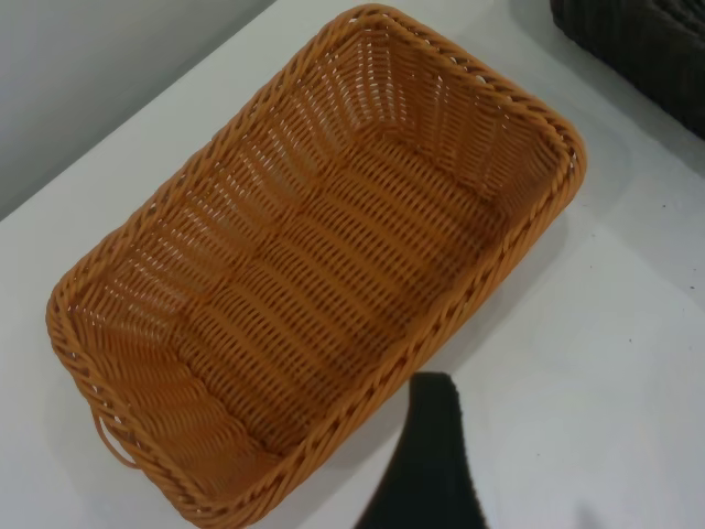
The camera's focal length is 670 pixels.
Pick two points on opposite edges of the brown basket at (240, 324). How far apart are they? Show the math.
Physical size ≈ 33.8 cm
Edge pixels: (119, 440), (499, 77)
Size in pixels = √((499 - 119)² + (440 - 77)²) = 526 px
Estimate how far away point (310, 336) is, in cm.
52.1
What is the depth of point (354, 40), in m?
0.51
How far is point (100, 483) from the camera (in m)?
0.54
